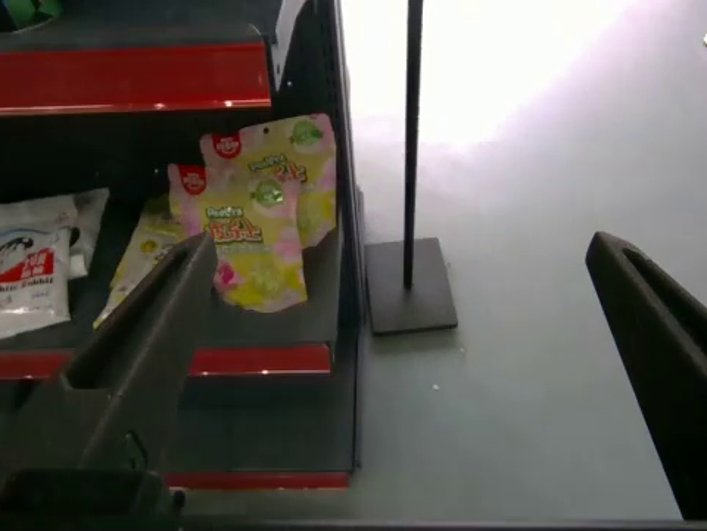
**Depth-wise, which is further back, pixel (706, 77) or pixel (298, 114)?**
Pixel (706, 77).

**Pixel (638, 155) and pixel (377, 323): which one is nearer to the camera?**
Pixel (377, 323).

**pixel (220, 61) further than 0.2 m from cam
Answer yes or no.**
Yes.

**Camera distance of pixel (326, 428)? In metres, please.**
0.97 m.

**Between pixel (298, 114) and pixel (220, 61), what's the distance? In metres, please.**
0.39 m.

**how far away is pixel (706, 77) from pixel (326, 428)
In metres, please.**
1.90 m.

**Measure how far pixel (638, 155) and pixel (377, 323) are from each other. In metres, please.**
1.08 m.

